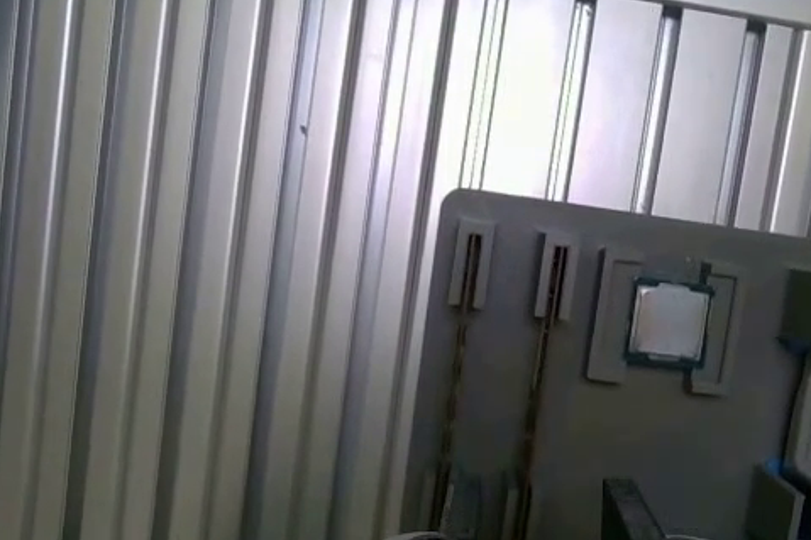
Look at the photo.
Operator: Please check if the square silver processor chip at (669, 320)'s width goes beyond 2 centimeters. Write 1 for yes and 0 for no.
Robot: 1
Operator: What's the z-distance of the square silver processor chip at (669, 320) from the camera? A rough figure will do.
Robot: Around 11 inches.
